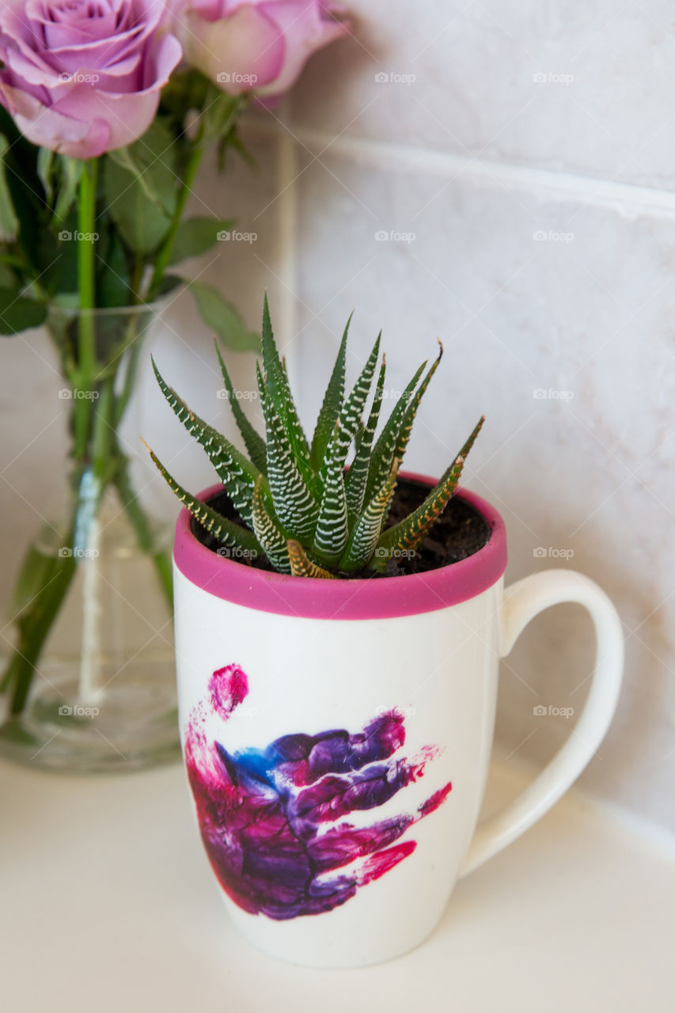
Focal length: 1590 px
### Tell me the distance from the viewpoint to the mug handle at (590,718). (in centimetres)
The depth is 43.3 cm.

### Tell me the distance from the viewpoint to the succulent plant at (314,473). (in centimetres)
The depth is 42.5 cm.

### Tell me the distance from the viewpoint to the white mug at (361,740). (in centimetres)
The depth is 39.4 cm.

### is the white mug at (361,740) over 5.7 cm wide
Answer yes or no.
yes

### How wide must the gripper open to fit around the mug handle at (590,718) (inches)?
About 1.4 in, judging by the image.

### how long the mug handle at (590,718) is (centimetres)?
8.5 cm end to end.

